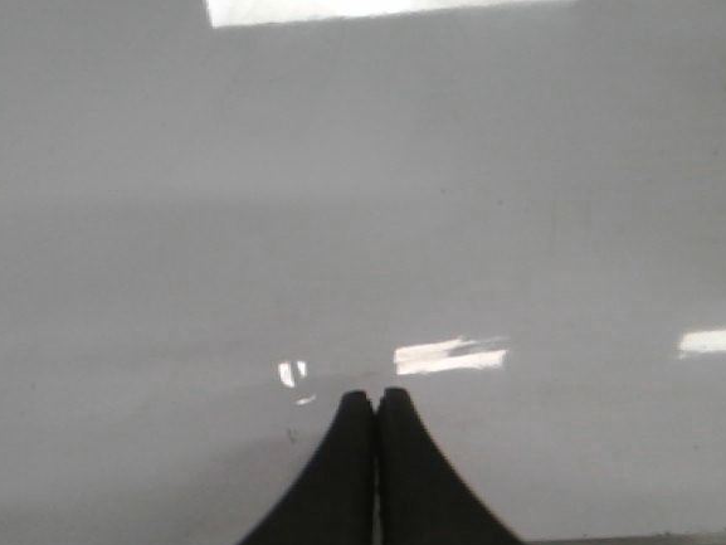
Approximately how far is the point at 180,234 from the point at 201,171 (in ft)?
0.053

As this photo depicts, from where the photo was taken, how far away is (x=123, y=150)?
0.153 m

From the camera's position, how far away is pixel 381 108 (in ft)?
0.505

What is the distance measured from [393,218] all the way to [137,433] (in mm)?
78

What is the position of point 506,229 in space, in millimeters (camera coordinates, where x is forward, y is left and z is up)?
(150, -35, 10)

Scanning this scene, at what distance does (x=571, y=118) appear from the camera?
0.154 metres

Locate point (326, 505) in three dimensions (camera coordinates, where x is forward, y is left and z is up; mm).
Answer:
(76, 4, -28)

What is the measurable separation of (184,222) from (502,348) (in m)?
0.082

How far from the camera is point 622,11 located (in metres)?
0.157

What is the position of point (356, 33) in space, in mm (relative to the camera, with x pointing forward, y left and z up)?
(156, 2, 60)

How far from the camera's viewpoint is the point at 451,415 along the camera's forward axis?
0.146 meters

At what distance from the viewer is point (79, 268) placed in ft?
0.492

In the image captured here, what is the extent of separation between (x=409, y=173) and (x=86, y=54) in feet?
0.281

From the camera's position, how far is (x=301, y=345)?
14.7 centimetres

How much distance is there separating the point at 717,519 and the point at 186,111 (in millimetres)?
158

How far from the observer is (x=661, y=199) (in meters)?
0.151

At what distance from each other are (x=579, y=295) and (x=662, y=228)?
0.026m

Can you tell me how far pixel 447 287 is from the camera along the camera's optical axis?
0.149 m
